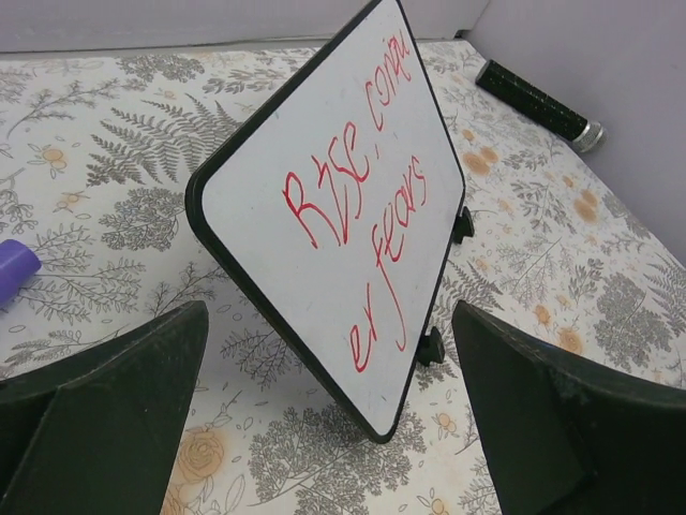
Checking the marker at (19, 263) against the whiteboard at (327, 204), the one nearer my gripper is the whiteboard.
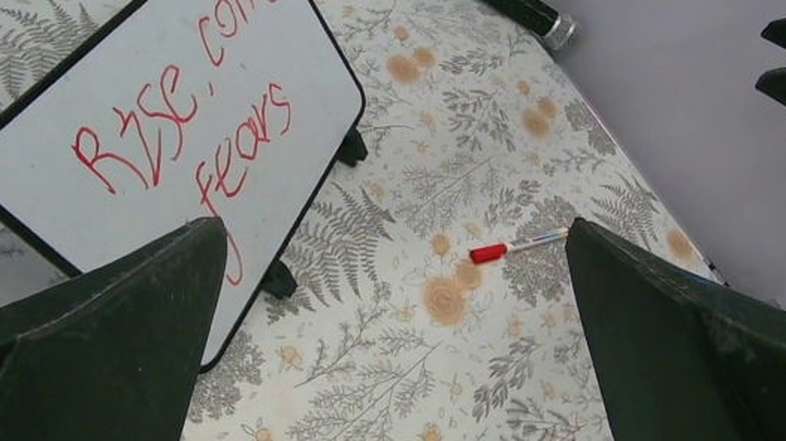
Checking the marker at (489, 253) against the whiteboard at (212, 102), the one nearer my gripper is the whiteboard.
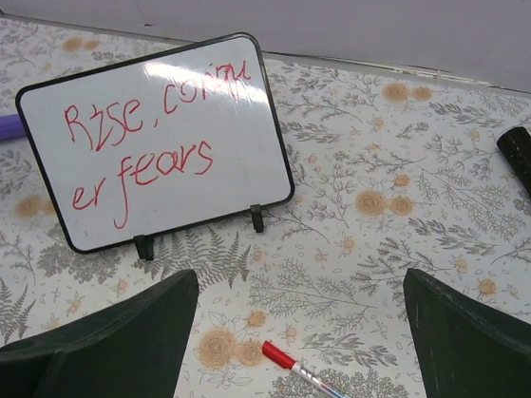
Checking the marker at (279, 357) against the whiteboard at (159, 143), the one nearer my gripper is the marker.
